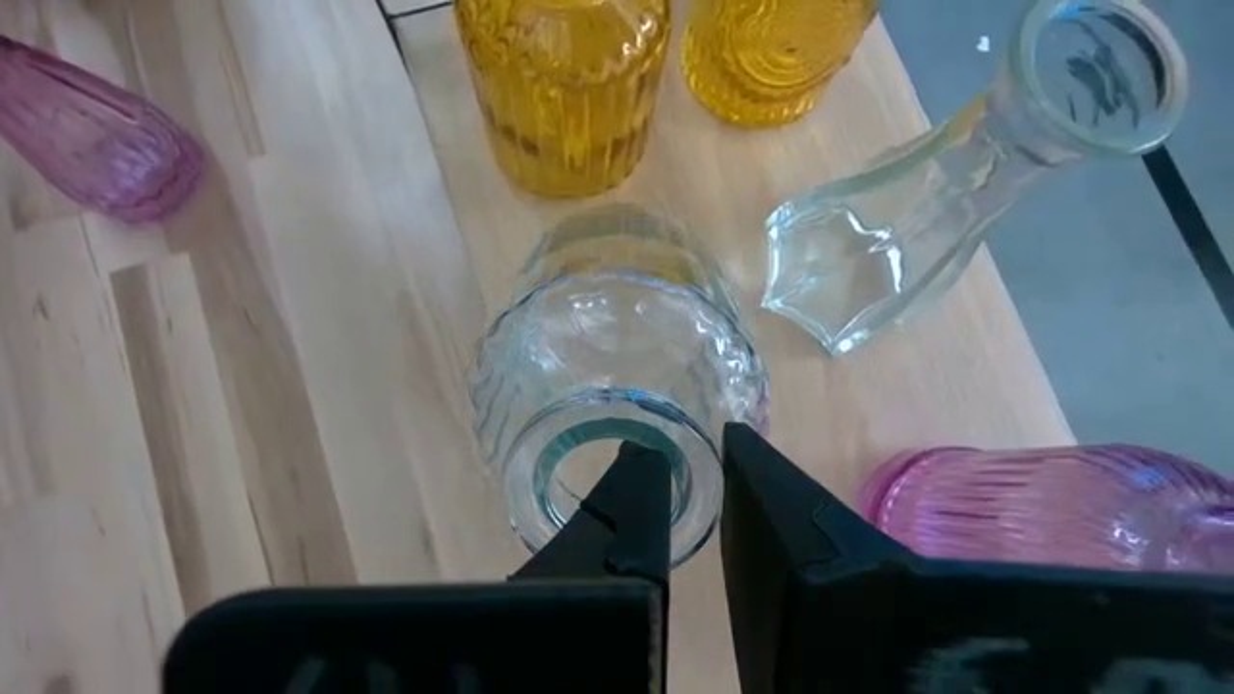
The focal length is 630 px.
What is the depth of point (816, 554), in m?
0.063
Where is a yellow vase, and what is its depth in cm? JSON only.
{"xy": [567, 54], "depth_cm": 16.0}
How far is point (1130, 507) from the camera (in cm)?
13.3
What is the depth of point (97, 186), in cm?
33.5
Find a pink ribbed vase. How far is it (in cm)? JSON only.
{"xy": [1099, 507], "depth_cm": 13.8}
